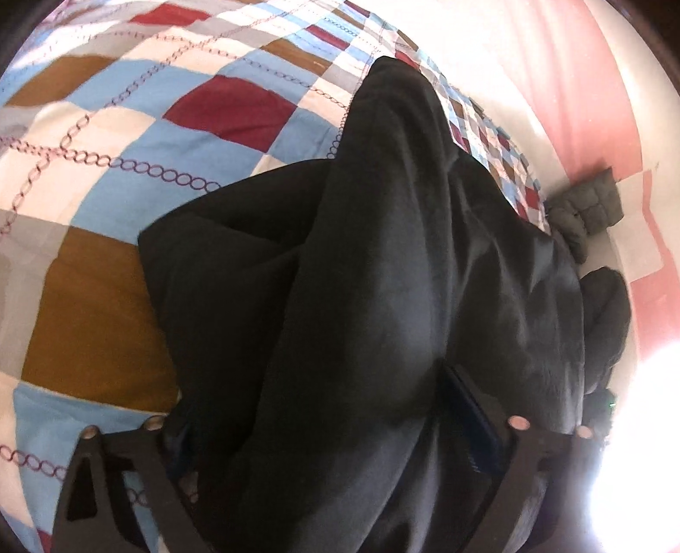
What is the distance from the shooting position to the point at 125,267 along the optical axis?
0.286ft

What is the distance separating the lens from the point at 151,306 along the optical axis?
90 millimetres

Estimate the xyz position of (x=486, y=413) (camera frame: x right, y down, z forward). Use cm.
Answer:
(4.5, 4.1, 6.5)

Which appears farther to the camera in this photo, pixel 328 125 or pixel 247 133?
pixel 328 125

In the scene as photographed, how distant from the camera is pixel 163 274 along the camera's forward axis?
8.7 centimetres

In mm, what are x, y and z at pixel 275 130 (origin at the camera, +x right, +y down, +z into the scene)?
(-44, -103, 164)

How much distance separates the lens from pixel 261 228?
11.0 cm

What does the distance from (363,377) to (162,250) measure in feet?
0.29

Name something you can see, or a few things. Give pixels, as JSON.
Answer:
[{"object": "pink wall", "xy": [589, 82]}, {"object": "black garment", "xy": [382, 276]}]

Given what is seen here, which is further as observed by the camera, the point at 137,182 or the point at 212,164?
the point at 212,164

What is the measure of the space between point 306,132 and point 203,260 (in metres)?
0.14

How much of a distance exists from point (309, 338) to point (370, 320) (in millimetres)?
18

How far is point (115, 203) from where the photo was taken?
0.288 ft

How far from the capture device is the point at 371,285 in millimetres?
76

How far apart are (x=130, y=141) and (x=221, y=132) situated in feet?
0.19

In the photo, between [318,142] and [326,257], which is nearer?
[326,257]

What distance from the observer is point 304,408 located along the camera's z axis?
0.208 feet

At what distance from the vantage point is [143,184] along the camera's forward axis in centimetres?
9.9
